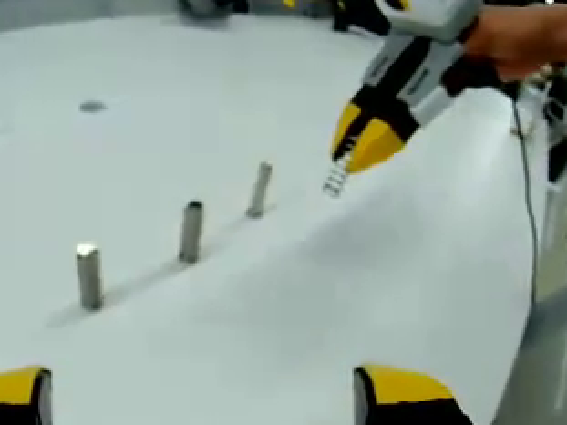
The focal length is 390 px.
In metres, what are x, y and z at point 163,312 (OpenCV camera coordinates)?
(-0.085, 0.074, 0.266)

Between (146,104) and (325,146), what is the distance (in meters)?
0.266

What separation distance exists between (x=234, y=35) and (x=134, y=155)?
728mm

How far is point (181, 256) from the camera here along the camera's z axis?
1.016ft

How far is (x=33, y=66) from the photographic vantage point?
56.5 cm

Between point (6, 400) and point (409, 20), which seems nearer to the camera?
point (6, 400)

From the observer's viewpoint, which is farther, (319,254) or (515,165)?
(515,165)

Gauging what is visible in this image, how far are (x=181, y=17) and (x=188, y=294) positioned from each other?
108.8 centimetres

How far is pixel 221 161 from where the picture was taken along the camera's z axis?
1.472 ft

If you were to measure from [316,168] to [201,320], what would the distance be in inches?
10.85

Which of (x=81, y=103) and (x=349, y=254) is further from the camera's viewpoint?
(x=81, y=103)

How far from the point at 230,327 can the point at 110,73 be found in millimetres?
528

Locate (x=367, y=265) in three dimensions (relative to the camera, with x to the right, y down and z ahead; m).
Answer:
(0.083, 0.051, 0.369)

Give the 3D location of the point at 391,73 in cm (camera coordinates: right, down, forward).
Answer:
(9.2, -10.9, 29.3)

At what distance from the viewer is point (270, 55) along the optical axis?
89.6cm

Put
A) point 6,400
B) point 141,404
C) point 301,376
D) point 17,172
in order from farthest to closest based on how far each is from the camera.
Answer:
point 17,172
point 301,376
point 141,404
point 6,400

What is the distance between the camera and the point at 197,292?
290mm

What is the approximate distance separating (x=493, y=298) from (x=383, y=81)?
263 mm

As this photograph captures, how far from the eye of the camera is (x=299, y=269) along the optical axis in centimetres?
34.2

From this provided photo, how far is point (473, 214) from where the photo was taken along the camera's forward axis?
1.682ft

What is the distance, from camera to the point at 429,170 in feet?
1.910

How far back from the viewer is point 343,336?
0.295 metres

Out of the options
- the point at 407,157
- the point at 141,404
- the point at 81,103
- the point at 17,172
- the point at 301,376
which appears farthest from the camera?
the point at 407,157
